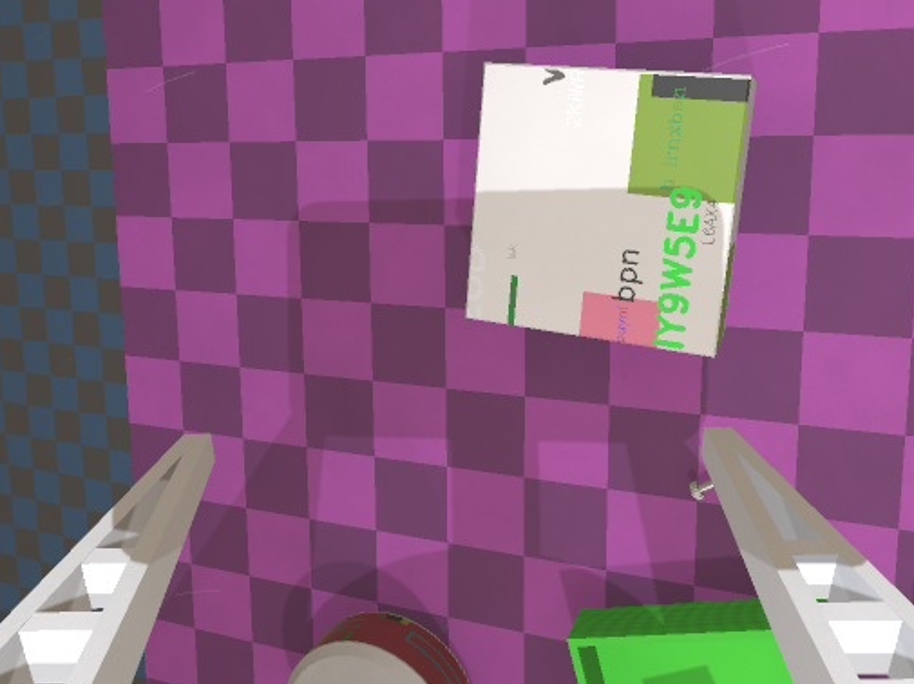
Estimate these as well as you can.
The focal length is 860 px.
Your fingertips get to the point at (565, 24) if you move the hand 1.7 inches right, 1.3 inches up and 9.1 inches forward.
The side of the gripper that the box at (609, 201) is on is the right.
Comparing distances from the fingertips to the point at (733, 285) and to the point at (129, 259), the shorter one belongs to the point at (733, 285).
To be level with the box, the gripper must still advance 6.6 inches.
